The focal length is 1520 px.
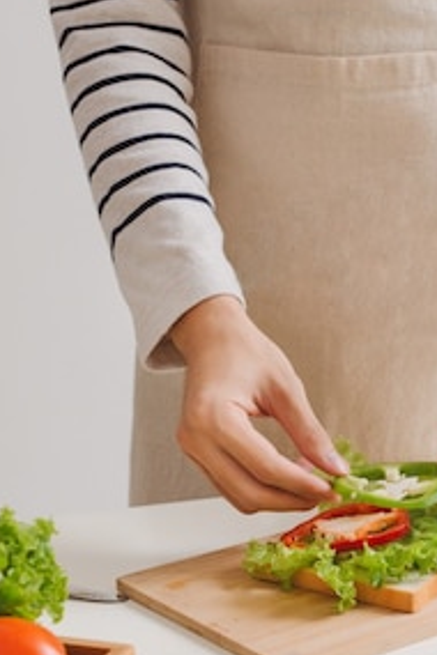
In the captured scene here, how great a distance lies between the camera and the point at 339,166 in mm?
1633

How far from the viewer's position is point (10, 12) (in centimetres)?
271

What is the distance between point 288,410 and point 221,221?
0.41 m

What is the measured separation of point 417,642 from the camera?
3.72 ft

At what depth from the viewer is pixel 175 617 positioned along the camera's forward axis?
119 cm

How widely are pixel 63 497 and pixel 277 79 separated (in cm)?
148

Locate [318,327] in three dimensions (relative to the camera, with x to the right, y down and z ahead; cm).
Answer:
(11, 0, 166)

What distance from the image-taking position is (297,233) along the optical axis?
1650 mm

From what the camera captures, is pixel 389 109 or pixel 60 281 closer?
pixel 389 109

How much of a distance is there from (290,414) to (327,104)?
43cm

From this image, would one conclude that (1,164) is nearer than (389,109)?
No

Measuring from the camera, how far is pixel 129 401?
294 centimetres

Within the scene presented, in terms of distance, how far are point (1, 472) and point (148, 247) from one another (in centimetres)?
153

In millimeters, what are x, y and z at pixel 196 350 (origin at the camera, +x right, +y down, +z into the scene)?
(-20, 21, 1370)

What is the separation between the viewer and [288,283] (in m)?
1.66

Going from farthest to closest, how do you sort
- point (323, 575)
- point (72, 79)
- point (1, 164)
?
point (1, 164) → point (72, 79) → point (323, 575)

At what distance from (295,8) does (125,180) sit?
0.98 feet

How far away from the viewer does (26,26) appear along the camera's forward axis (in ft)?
8.94

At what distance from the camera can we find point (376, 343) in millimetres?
1652

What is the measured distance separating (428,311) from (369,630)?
23.3 inches

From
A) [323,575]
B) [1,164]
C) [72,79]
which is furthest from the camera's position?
[1,164]

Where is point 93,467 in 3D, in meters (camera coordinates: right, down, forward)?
(-0.24, 0.27, 2.96)

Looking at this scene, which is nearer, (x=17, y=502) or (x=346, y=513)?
(x=346, y=513)
